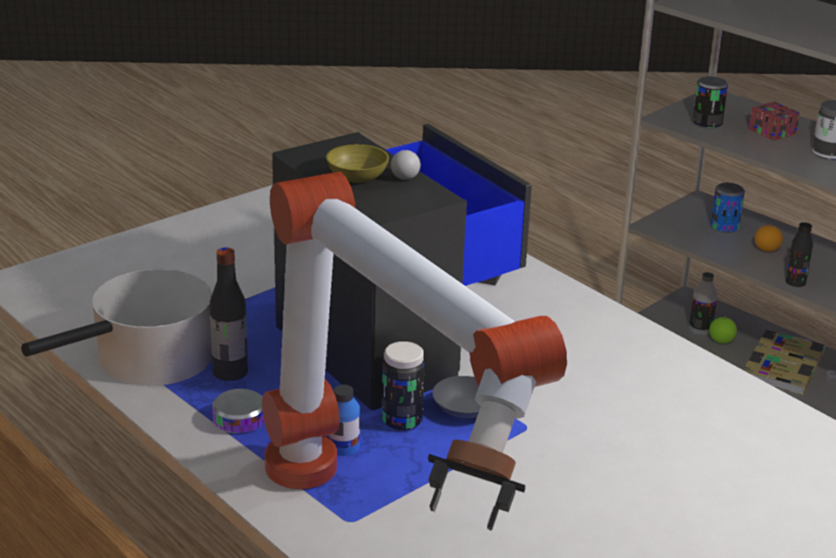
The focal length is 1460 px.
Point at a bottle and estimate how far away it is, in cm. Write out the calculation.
Position in the image: (228, 321)
Edge pixels: (209, 315), (245, 313)
Size in the image = sqrt((245 - 209)^2 + (315 - 313)^2) = 36 px
Physical size ≈ 5.9 cm
Depth = focal length * physical size / size in the image = 1460 * 5.9 / 36 = 239.3 cm
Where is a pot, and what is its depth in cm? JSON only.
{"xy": [145, 345], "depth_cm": 239.7}
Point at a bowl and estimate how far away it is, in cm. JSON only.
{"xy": [457, 396], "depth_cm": 242.6}
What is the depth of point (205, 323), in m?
2.453
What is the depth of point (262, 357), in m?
2.524
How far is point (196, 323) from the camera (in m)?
2.425
